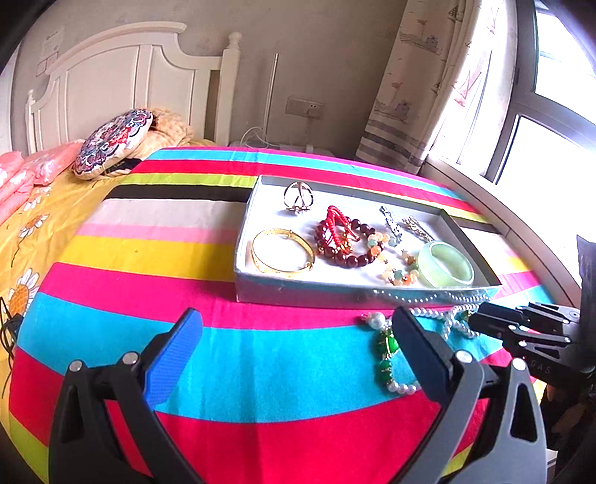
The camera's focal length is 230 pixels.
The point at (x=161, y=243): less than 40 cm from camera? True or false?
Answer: True.
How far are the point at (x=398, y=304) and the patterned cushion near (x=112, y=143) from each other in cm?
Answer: 87.1
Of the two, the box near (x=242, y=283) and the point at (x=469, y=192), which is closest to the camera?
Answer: box near (x=242, y=283)
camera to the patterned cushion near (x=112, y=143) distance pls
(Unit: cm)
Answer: 52.1
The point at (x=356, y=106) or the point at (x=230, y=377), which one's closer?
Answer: point at (x=230, y=377)
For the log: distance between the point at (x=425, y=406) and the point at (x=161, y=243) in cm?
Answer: 26.8
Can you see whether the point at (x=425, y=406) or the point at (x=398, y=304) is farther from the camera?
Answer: point at (x=398, y=304)
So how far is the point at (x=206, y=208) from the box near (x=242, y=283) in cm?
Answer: 14.5
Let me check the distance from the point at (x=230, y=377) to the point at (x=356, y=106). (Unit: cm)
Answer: 123.8
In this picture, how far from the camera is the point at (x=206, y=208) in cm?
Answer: 25.8
